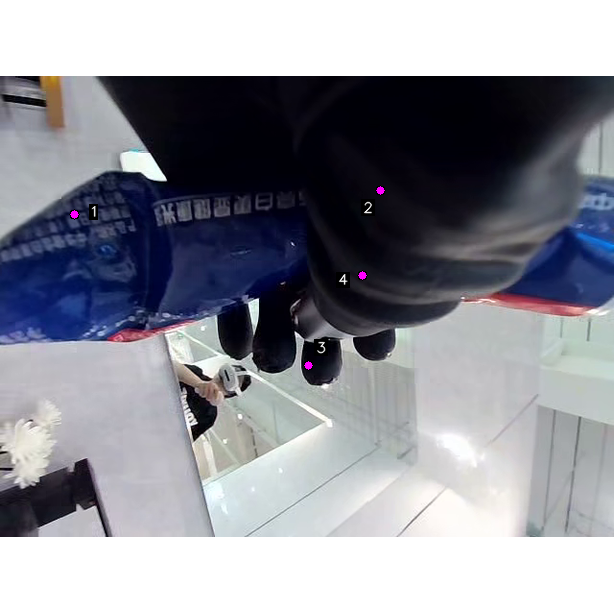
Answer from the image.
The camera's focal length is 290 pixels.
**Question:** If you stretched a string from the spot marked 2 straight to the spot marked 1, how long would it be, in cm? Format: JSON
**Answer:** {"answer_cm": 7.4}

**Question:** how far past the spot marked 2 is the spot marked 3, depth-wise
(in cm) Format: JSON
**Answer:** {"answer_cm": 7.9}

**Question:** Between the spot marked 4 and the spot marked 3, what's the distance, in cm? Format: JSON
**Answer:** {"answer_cm": 7.6}

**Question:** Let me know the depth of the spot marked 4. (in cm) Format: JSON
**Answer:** {"answer_cm": 6.1}

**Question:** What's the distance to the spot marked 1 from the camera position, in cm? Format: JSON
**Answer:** {"answer_cm": 7.1}

